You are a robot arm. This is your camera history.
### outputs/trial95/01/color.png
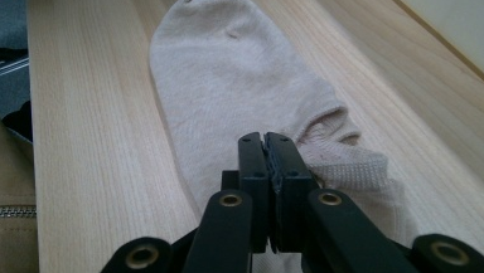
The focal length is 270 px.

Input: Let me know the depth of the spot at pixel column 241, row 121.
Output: About 14.8 centimeters
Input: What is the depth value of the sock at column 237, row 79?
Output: About 16.1 centimeters
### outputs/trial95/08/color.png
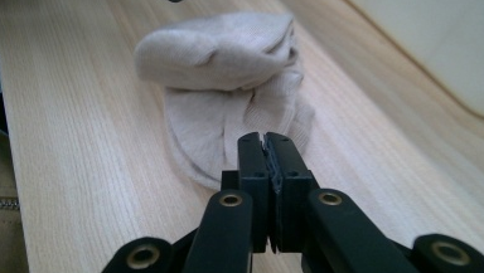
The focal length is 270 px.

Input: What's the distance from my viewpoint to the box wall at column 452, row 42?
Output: About 14.3 centimeters
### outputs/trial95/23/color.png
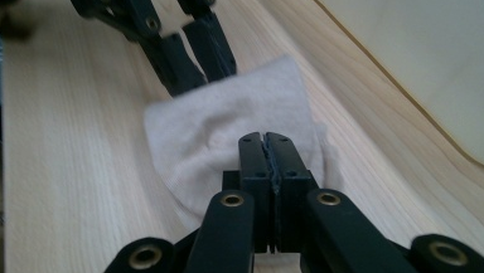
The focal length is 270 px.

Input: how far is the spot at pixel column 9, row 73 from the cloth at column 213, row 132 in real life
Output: About 17.0 centimeters
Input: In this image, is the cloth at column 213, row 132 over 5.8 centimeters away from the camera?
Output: Yes
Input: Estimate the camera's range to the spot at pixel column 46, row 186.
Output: About 14.4 centimeters
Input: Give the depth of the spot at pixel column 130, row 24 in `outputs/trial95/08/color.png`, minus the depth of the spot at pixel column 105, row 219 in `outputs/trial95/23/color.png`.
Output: 6.3 centimeters
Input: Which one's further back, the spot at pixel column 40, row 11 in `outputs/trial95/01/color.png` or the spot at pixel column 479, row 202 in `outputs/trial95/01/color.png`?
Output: The spot at pixel column 40, row 11 in `outputs/trial95/01/color.png`
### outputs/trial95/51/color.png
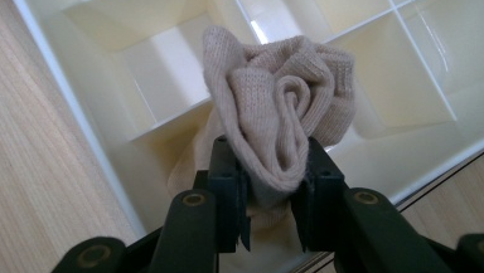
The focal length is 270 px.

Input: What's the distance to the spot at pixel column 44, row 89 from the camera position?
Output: About 14.8 centimeters
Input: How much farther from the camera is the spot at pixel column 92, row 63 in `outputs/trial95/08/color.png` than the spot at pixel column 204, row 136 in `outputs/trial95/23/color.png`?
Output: 6.6 centimeters
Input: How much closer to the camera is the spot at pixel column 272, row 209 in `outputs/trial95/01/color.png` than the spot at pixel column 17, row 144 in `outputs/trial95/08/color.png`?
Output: 7.9 centimeters
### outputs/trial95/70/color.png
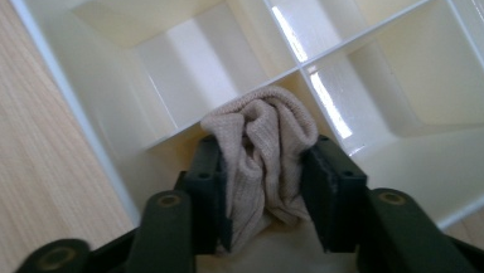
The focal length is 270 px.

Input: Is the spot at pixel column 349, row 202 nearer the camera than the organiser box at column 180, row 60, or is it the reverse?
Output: The spot at pixel column 349, row 202
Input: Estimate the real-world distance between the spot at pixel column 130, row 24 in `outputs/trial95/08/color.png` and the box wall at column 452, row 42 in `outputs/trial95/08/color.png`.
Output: About 20.1 centimeters
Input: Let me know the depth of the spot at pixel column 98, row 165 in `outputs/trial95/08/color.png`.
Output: About 14.6 centimeters
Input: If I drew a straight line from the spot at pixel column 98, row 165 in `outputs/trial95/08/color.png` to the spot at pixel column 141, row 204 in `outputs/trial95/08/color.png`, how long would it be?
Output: About 3.4 centimeters
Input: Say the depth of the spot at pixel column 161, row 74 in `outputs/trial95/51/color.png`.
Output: About 15.5 centimeters
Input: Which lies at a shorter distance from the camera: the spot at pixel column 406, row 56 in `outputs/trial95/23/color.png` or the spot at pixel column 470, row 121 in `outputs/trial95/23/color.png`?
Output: The spot at pixel column 470, row 121 in `outputs/trial95/23/color.png`
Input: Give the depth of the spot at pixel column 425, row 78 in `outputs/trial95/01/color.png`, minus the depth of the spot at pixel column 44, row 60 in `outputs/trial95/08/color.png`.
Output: -3.5 centimeters
